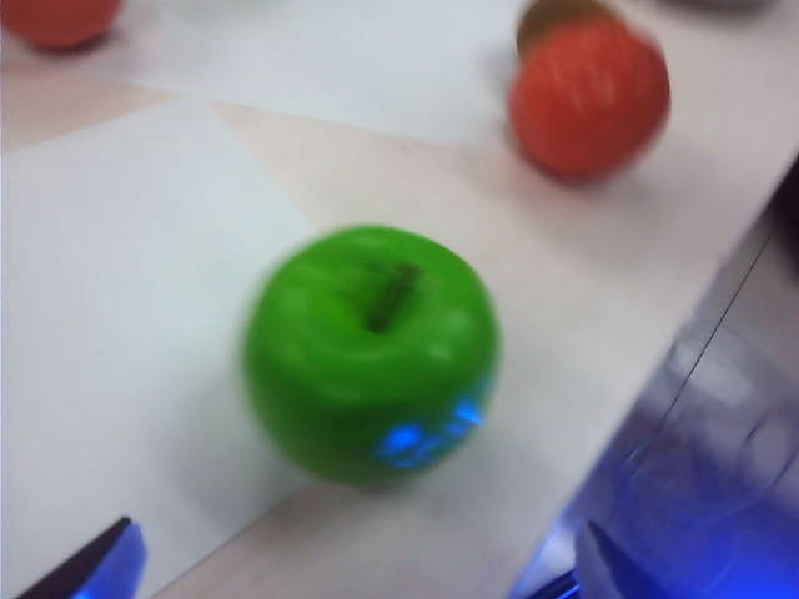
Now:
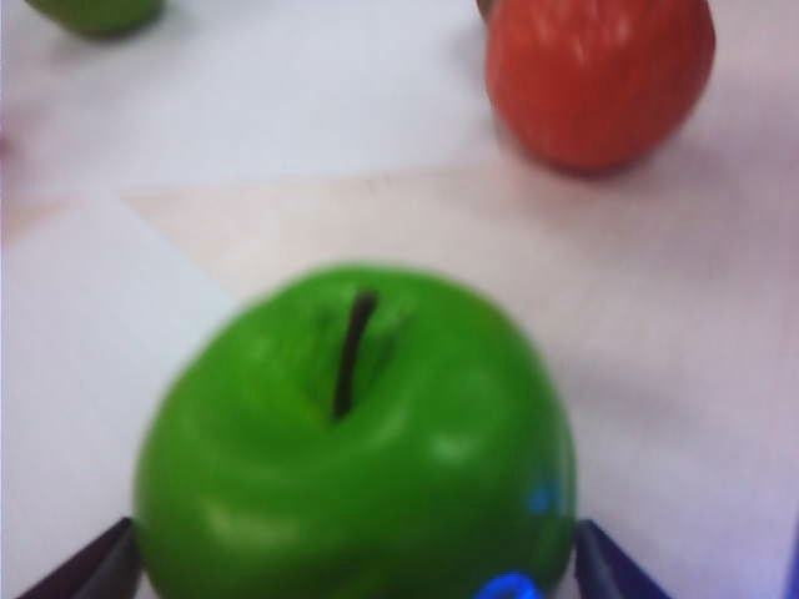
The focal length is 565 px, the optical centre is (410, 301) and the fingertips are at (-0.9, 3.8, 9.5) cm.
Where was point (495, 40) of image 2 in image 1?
[523, 75]
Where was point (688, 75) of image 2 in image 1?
[643, 130]
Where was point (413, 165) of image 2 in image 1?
[438, 142]
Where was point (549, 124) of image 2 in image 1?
[544, 139]
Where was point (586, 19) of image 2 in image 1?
[586, 79]
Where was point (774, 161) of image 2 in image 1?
[693, 201]
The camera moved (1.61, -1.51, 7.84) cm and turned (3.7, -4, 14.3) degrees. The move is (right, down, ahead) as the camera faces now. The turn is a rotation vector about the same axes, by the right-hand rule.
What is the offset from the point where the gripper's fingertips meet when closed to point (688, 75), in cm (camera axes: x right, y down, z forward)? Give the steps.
Same point in image 1: (643, 130)
Lens distortion: small
With the camera's turn undone = (643, 130) rotated by (-3.7, 4, -14.3) degrees = (639, 107)
Shift in x = 639 − 688 = -49 px
Pixels from centre = 639 − 410 = 229 px
Depth = (focal length × move right − pixels from centre × move ahead) / shift = (565 × 1.61 − 229 × 7.84) / (-49) = (909.65 − 1795.36) / (-49) = -885.71 / (-49) = 18.1 cm
Right of the camera = (x − centre x) × depth / focal length = (688 − 410) × 18.1 / 565 = 8.9 cm
Down from the camera = (y − centre y) × depth / focal length = (75 − 301) × 18.1 / 565 = -7.2 cm
Offset = (right, down, depth) − fingertips = (8.9, -7.2, 18.1) − (-0.9, 3.8, 9.5) = (9.8, -11.0, 8.6) cm
Is that point where the fingertips would close? no
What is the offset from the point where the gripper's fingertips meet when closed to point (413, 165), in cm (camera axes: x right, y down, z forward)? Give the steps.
Same point in image 1: (438, 142)
Lens distortion: small
With the camera's turn undone = (438, 142) rotated by (-3.7, 4, -14.3) degrees = (441, 173)
Shift in x = 441 − 413 = 28 px
Pixels from centre = 441 − 410 = 31 px
Depth = (focal length × move right − pixels from centre × move ahead) / shift = (565 × 1.61 − 31 × 7.84) / 28 = (909.65 − 243.04) / 28 = 666.61 / 28 = 23.8 cm
Right of the camera = (x − centre x) × depth / focal length = (413 − 410) × 23.8 / 565 = 0.1 cm
Down from the camera = (y − centre y) × depth / focal length = (165 − 301) × 23.8 / 565 = -5.7 cm
Offset = (right, down, depth) − fingertips = (0.1, -5.7, 23.8) − (-0.9, 3.8, 9.5) = (1.0, -9.5, 14.3) cm
Is that point where the fingertips would close? no
